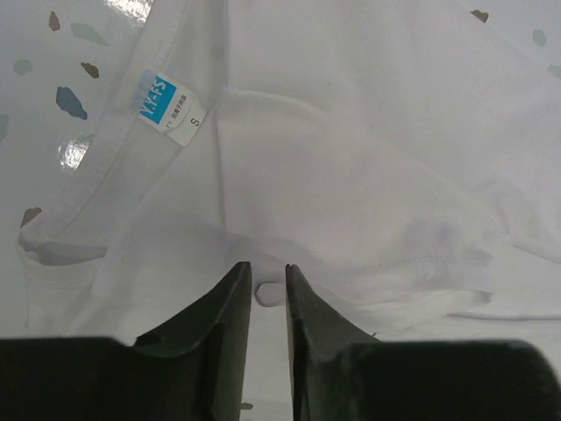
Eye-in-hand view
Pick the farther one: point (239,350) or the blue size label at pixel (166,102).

blue size label at pixel (166,102)

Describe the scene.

A white piece of fabric, apparently a garment, lies spread over a pale speckled surface. A blue and white tag is attached near its upper left edge, and two dark gripper fingers reach in from the bottom.

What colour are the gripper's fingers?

Black.

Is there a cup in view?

No, there is no cup in view.

